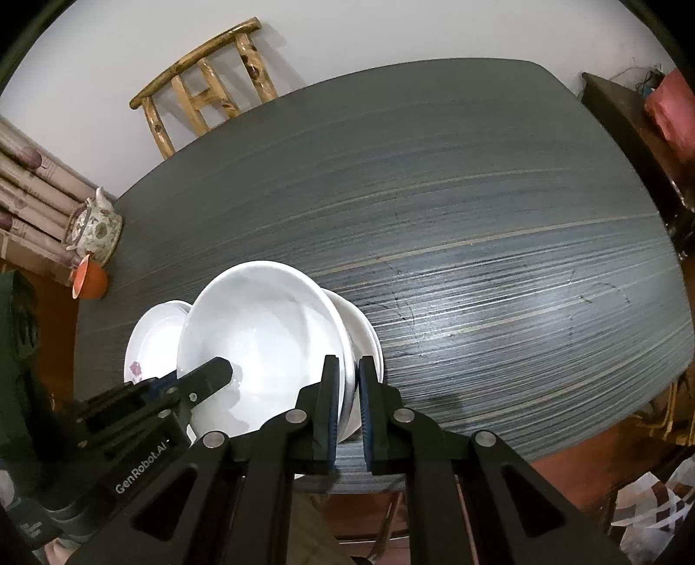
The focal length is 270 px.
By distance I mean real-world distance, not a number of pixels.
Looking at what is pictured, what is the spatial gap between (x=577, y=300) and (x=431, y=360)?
0.500ft

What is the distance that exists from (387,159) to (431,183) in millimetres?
60

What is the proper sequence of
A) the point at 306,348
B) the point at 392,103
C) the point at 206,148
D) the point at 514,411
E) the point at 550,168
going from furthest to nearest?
the point at 206,148 → the point at 392,103 → the point at 550,168 → the point at 514,411 → the point at 306,348

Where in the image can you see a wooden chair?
(208, 86)

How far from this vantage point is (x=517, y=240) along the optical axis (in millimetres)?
210

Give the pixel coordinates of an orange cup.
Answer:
[88,280]

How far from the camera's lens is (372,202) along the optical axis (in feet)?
0.856

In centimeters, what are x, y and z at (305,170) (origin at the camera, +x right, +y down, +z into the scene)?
(-5.0, -15.6, 29.9)

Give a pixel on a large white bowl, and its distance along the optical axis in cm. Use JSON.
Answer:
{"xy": [260, 340], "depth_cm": 15.7}

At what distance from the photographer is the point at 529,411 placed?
171 millimetres

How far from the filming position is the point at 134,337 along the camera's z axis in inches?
10.60

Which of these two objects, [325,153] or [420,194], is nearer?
[420,194]

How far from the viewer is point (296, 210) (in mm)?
284

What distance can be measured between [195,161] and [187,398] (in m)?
0.449

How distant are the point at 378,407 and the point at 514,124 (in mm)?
367

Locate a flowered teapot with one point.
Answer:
(92, 230)

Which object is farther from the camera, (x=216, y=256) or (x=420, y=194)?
(x=216, y=256)

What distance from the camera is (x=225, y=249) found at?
0.982 ft

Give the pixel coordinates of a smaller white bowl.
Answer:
(368, 343)

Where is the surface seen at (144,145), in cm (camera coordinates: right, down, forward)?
(-62.6, -47.5, 55.0)

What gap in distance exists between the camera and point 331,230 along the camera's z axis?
0.866 feet

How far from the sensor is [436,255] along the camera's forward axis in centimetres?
22.8
